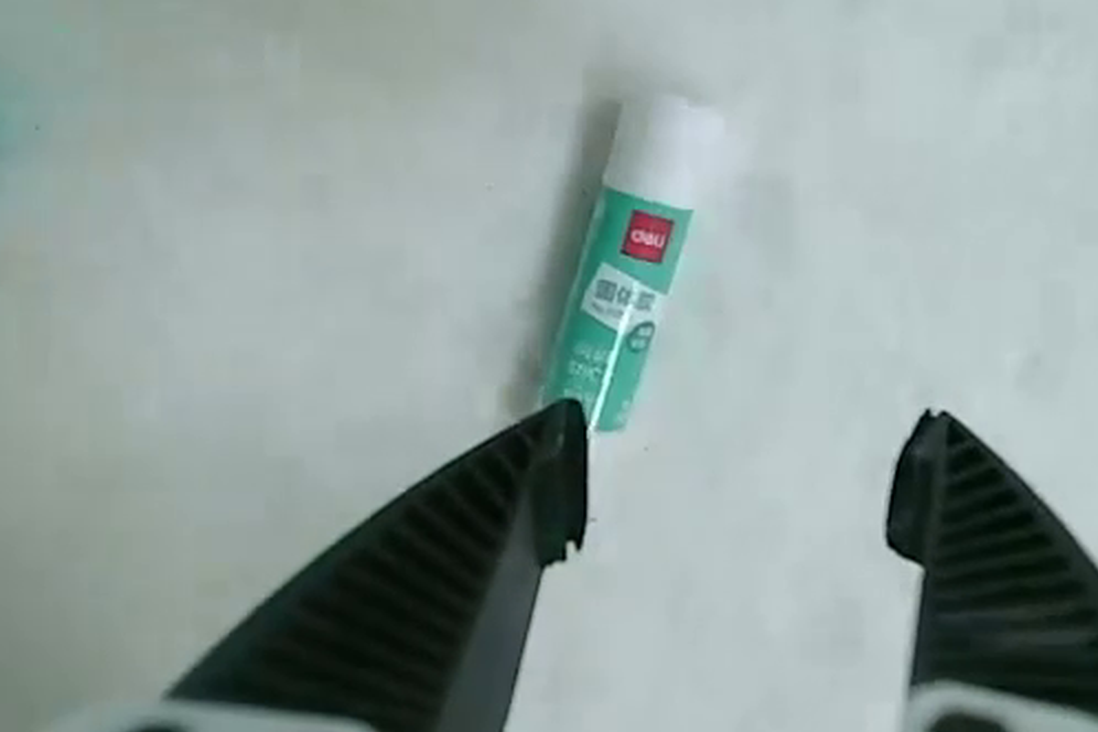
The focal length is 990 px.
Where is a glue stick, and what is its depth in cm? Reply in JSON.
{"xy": [669, 135], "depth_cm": 20.5}
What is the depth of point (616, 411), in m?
0.216
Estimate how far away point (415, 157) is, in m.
0.216
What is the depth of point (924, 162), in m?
0.222
